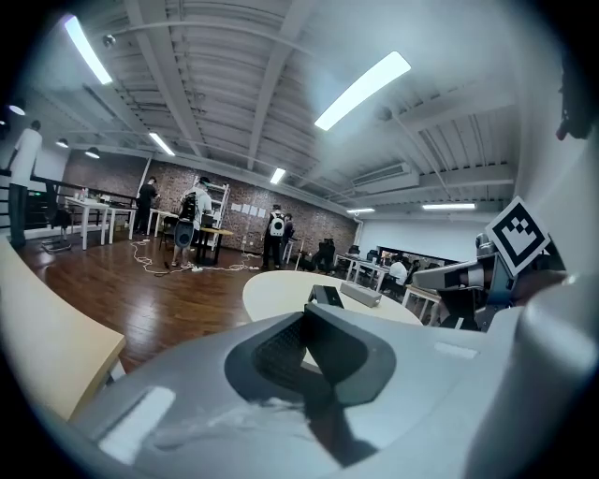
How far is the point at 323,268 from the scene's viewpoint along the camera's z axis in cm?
339.3

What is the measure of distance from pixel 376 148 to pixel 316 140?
121.0cm

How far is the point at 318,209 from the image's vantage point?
5496mm

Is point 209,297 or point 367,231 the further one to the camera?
point 367,231

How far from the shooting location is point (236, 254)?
3967mm

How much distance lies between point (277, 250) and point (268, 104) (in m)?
2.805

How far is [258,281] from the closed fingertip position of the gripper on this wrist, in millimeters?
710

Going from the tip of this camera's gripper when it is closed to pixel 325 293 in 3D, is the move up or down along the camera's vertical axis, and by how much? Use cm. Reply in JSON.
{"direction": "down", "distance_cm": 21.1}

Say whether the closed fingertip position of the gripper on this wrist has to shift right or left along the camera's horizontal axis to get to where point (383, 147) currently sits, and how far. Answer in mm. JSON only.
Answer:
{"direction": "right", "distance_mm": 1456}

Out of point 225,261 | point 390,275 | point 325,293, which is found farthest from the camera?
point 225,261

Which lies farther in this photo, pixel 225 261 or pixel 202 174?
pixel 202 174

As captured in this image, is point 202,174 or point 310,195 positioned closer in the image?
point 202,174

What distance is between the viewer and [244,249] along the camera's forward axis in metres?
4.515

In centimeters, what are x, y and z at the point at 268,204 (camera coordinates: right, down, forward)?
(-114.6, -100.8, 471.7)

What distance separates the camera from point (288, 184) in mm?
4839

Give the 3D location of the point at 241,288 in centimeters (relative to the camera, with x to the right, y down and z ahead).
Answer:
(-94.8, 86.3, 203.0)

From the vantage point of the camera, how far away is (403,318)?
60.5 cm

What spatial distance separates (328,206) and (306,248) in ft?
6.216

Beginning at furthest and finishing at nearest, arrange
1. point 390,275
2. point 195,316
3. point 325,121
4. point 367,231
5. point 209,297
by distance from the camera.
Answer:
point 367,231 → point 390,275 → point 209,297 → point 325,121 → point 195,316

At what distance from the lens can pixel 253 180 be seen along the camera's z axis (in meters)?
4.443

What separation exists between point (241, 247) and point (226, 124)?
3.514 metres

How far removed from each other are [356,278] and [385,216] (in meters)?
2.702

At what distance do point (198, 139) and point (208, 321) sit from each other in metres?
3.990

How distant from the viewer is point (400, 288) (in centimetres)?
245.5

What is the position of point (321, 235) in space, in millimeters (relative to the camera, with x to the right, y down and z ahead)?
(802, 63, 5625)

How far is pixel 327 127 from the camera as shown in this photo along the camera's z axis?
1.425m

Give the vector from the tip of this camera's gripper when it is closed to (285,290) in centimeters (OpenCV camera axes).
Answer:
(-9.2, 25.3, 61.5)
